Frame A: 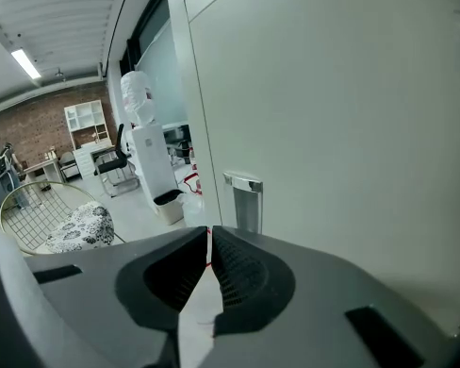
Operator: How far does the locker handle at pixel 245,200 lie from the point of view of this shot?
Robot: ~5.7 inches
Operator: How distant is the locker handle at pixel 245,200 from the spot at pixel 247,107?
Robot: ~3.4 inches
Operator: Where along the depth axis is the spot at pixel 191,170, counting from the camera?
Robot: ~53.0 inches
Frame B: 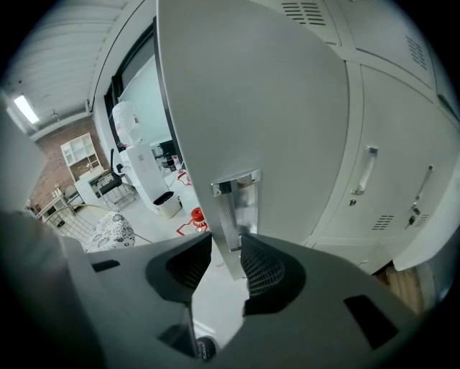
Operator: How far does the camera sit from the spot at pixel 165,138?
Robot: ~55.0 inches
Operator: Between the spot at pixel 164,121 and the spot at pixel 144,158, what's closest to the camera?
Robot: The spot at pixel 144,158
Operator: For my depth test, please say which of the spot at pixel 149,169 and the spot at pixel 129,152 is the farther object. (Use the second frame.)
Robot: The spot at pixel 149,169
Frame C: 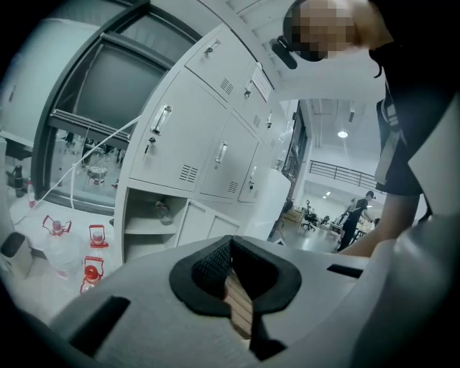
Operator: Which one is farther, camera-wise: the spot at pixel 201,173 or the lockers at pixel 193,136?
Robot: The spot at pixel 201,173
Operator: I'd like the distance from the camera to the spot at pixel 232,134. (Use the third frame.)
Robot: ~21.4 inches
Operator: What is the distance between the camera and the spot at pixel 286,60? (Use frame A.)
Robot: ~2.4 inches
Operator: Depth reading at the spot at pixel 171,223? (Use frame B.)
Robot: ~43.1 inches
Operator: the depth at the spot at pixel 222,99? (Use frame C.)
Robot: ~17.2 inches
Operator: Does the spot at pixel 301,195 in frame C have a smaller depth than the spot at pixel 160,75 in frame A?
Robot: No
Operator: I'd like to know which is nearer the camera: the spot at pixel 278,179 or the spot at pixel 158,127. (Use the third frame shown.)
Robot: The spot at pixel 158,127
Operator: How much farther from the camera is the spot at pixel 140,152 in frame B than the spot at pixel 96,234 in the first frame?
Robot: 18.7 inches
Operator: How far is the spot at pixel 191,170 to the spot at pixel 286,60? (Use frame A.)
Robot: ~53.1 inches
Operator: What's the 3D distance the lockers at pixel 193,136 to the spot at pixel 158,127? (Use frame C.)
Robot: ~5.5 inches
